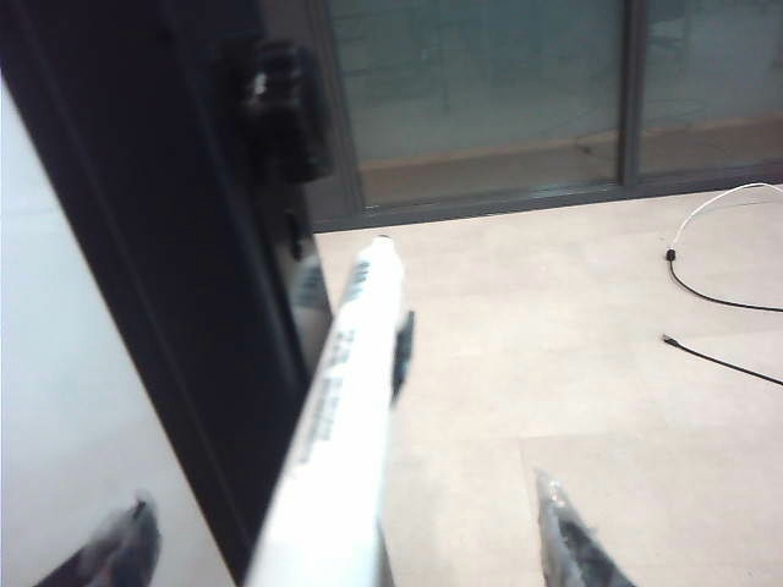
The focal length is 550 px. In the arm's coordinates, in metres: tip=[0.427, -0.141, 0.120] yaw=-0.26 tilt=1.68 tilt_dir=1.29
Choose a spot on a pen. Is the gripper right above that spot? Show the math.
Pen: at (349, 380)
Spot straight below the gripper: (346, 508)
Error right in the image: about 0.003 m
Error up in the image: about 0.007 m
Image right, in the arm's axes = (cos(yaw), sin(yaw)) = (cos(-0.26), sin(-0.26)) = (0.966, -0.257)
Image up, in the arm's axes = (-sin(yaw), cos(yaw)) = (0.257, 0.966)
Move = error right * image right + error up * image up = 0.003 * (0.966, -0.257) + 0.007 * (0.257, 0.966) = (0.005, 0.006) m
Target = tip + move = (0.427, -0.141) + (0.005, 0.006) = (0.432, -0.135) m
Distance to move = sqrt(0.005^2 + 0.006^2) = 0.008 m
Lined up (within 0.02 m)? 0.008 < 0.02, so yes
